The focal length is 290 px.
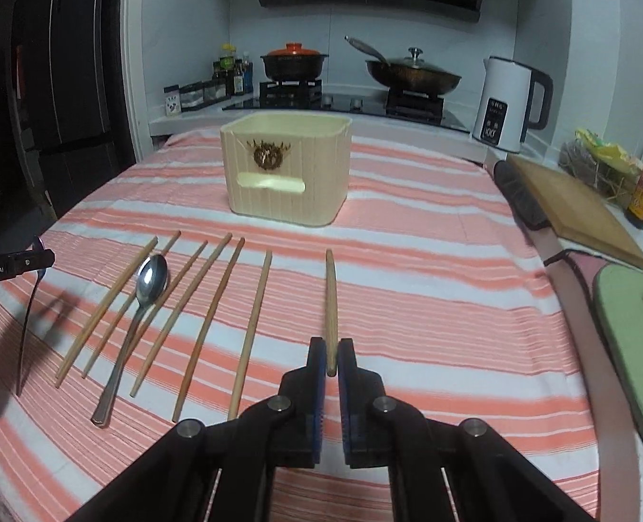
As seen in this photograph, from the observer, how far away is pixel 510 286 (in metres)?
0.292

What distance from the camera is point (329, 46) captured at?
100.6 centimetres

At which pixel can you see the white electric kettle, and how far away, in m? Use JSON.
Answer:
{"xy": [509, 106], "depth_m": 0.523}

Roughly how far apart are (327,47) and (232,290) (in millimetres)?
1193

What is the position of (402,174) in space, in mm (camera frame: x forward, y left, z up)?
(537, -156, 170)

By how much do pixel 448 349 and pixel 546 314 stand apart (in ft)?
0.459

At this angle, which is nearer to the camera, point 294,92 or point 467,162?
point 467,162

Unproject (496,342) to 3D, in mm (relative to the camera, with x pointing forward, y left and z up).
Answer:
(239, -169, -78)

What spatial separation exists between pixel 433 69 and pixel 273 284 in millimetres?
795

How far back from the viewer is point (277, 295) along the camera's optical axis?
0.945 ft

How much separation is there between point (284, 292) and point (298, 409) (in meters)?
0.214

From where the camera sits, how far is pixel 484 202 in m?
0.457

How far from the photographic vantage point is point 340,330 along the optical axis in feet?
0.842

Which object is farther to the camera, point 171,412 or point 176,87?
point 176,87

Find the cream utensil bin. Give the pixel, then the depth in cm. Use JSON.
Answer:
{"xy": [287, 172], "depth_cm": 34.6}

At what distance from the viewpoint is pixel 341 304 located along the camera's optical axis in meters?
0.279

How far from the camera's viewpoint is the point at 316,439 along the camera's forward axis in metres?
0.069

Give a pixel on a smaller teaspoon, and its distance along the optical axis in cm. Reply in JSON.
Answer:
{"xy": [144, 301], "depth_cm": 26.6}

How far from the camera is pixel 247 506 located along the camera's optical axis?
0.043m

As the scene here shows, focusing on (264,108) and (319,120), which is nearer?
(319,120)
